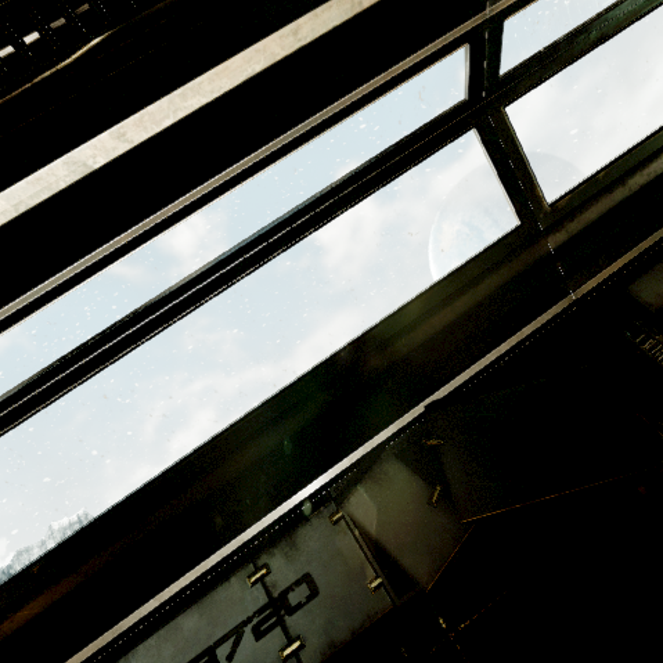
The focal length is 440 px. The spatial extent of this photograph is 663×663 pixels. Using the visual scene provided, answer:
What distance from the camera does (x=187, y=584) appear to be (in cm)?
241

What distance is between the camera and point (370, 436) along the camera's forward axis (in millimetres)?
2450

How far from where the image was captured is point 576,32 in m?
2.21

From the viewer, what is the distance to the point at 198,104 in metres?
1.56

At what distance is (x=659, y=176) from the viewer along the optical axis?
8.17 feet

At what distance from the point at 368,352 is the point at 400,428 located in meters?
0.49

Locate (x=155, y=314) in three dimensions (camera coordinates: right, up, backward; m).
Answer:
(-0.81, 0.08, -2.14)

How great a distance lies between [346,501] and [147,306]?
1.41 meters

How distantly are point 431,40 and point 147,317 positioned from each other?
1.74m

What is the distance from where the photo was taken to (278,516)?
2.44 m

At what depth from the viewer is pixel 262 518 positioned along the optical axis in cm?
242

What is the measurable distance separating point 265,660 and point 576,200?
9.56 feet

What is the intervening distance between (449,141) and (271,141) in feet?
3.21

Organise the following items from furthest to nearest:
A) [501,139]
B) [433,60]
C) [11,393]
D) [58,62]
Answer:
[501,139], [11,393], [433,60], [58,62]

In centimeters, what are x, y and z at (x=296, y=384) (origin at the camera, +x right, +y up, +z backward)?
(-17, -27, -232)

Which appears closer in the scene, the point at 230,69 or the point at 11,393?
the point at 230,69

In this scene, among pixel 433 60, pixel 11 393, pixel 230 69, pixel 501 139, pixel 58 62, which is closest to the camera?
pixel 58 62

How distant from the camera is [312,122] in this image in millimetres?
1824

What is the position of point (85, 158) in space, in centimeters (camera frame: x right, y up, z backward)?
(-79, 56, -151)

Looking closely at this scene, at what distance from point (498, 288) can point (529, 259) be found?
0.80 feet

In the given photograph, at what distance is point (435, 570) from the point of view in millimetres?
2129

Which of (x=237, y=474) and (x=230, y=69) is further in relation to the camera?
(x=237, y=474)
